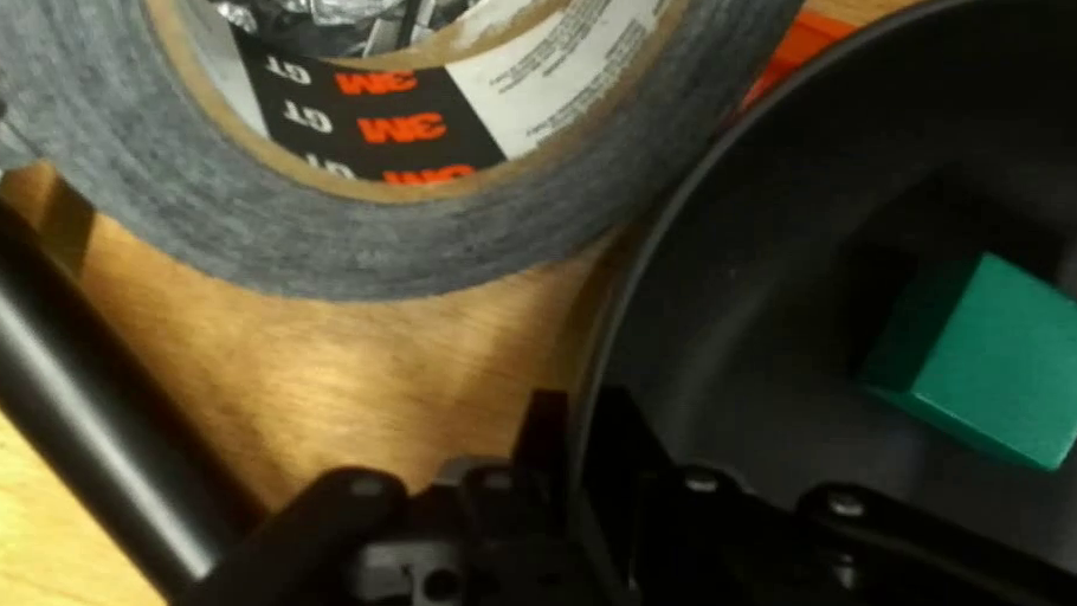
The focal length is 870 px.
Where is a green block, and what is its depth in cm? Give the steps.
Pixel: (1017, 362)
Endpoints: (949, 434), (1039, 277)
Apparent size = √((1039 - 949)² + (434 - 277)²) = 181 px
True size ≈ 3.4 cm
Depth = focal length · true size / apparent size = 870 · 3.4 / 181 = 16.3 cm
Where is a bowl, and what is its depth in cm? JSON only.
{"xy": [755, 290], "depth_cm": 19.1}
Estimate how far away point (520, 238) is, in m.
0.160
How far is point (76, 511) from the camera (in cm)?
21.8
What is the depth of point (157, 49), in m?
0.117
